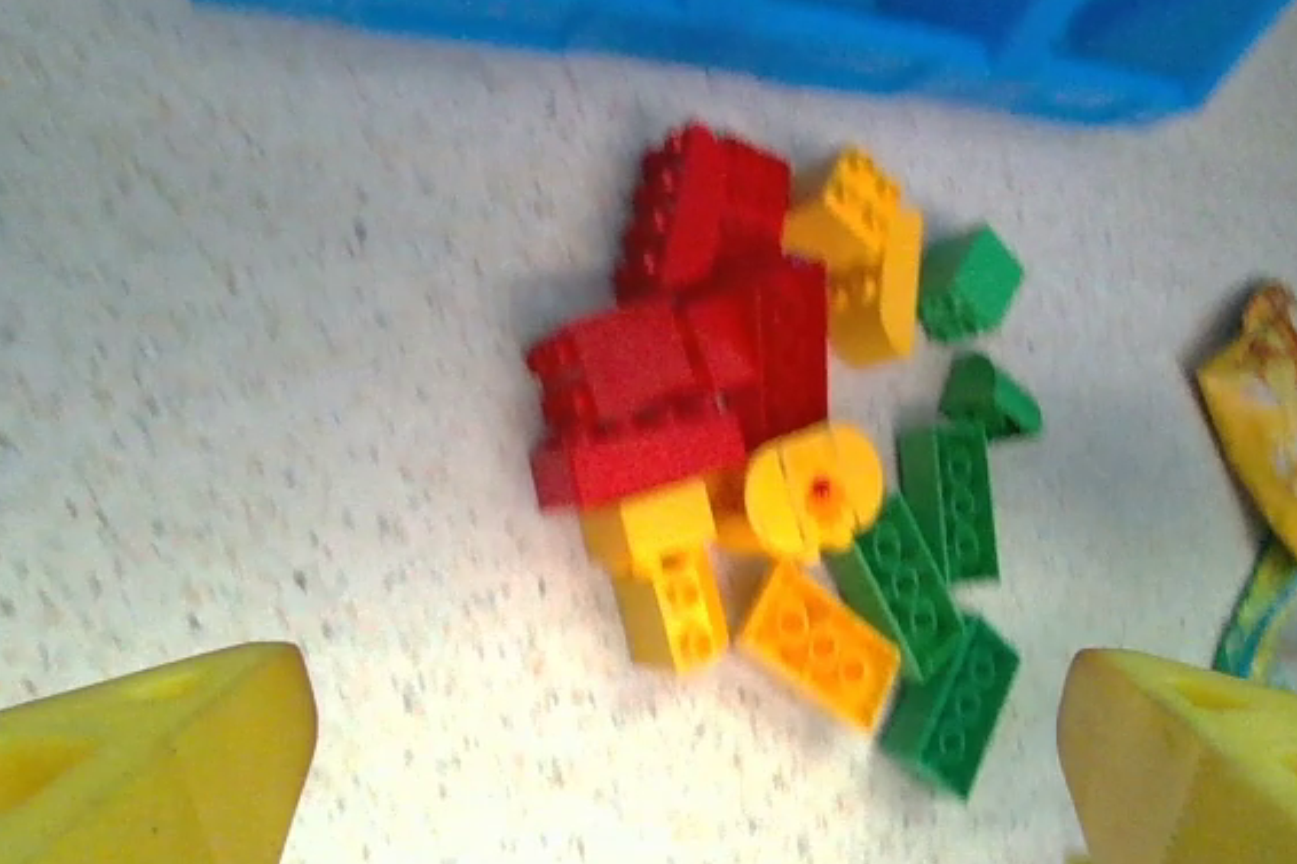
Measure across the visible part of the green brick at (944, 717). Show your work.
Real size ≈ 6.4 cm
Edge pixels: (920, 775), (984, 623)
Size in the image = √((984 − 920)² + (775 − 623)²) = 165 px
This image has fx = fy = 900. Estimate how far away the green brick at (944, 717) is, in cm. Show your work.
Distance from the camera = focal length × real size ÷ size in the image = 900 × 6.4 ÷ 165 = 34.9 cm
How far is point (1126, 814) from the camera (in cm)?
8.0
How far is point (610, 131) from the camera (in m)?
0.331
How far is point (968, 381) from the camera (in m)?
0.386
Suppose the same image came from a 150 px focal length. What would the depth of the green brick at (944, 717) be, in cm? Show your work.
Distance from the camera = focal length × real size ÷ size in the image = 150 × 6.4 ÷ 165 = 5.8 cm
